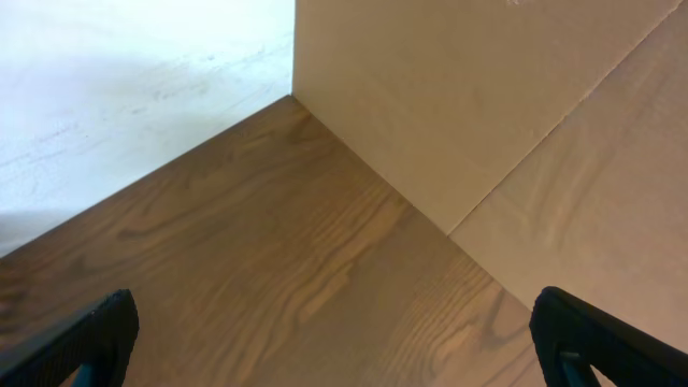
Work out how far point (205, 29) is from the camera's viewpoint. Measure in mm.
477 mm

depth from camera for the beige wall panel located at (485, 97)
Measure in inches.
15.5 in

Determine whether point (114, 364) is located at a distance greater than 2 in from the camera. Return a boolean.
true

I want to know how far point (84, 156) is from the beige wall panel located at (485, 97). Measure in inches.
20.8 in

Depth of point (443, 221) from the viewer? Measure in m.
0.583 m

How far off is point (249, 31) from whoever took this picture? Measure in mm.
534 mm

